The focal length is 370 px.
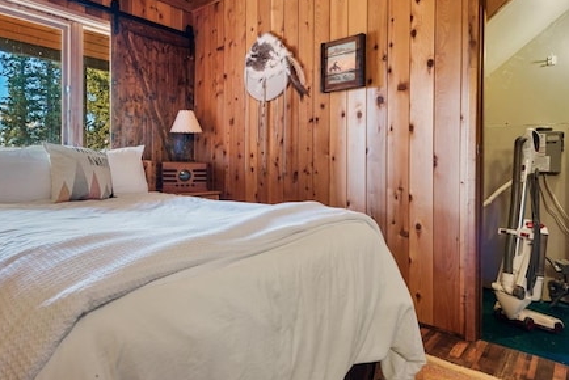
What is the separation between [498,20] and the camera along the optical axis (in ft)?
8.80

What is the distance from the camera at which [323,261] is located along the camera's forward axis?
123 cm

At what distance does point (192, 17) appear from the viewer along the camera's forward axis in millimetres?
3502

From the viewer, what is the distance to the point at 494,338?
2332 mm

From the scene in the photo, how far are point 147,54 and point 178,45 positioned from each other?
383mm

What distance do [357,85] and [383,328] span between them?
1606 mm

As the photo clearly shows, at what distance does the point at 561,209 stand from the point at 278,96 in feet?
7.49

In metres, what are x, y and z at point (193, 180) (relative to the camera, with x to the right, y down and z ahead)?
(-0.83, -0.09, 3.23)

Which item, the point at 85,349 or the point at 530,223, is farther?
the point at 530,223

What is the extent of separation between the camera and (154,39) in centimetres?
318

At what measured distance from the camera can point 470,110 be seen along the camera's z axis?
7.07ft

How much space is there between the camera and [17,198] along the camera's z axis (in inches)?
71.2

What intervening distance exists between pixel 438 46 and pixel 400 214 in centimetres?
104

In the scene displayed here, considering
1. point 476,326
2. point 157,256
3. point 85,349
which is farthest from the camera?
point 476,326

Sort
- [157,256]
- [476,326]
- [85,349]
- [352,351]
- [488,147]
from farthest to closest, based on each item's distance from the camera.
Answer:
[488,147]
[476,326]
[352,351]
[157,256]
[85,349]

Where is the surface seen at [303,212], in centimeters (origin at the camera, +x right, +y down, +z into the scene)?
(7, 9, 152)

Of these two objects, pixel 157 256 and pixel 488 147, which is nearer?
pixel 157 256

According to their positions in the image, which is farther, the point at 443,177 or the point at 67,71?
the point at 67,71

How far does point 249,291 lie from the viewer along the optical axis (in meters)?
0.92

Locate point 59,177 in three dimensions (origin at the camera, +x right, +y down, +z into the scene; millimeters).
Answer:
(-1285, -70, 1947)

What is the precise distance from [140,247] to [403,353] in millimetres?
1227

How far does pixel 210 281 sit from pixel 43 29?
9.17 feet

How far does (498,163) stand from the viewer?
3.21m
